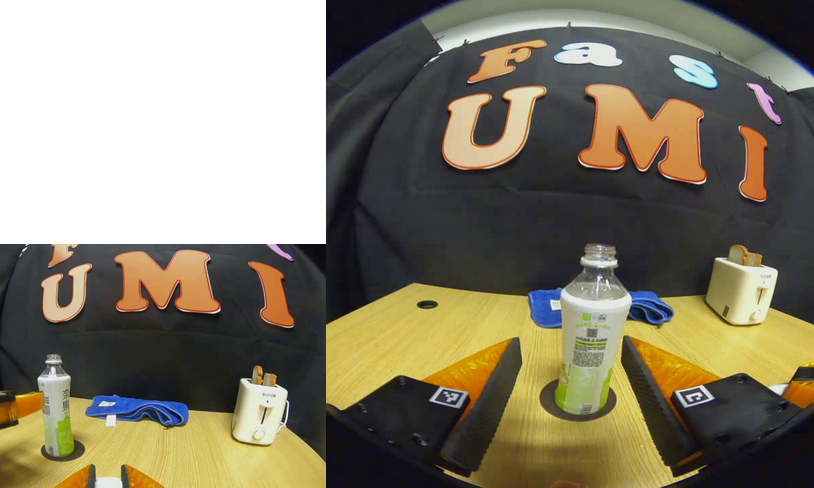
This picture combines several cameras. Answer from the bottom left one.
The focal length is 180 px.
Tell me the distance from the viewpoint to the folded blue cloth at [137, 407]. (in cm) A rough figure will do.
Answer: 51 cm.
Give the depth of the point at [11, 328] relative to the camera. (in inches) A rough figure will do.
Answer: 27 in.
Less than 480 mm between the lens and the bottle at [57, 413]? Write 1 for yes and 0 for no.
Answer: 1
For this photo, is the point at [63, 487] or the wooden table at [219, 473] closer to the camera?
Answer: The point at [63, 487].
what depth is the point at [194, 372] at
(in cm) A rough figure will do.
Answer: 59 cm.
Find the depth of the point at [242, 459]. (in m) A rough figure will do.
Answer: 0.29 m.
